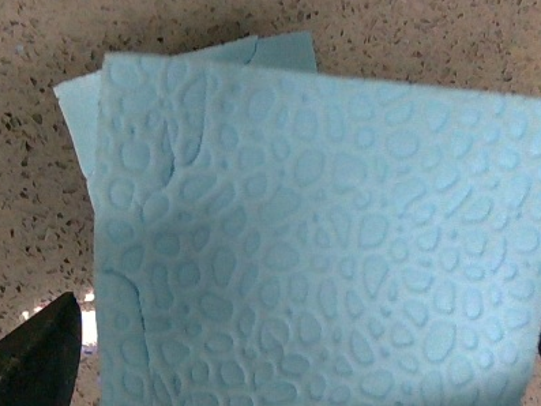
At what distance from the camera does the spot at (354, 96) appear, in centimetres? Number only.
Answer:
6.7
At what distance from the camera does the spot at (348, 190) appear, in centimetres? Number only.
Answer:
6.8
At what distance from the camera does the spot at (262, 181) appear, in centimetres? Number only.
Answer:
6.6
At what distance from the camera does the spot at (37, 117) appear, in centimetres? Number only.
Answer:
16.9
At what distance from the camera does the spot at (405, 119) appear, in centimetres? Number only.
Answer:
6.8
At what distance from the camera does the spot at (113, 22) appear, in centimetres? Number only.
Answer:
17.0
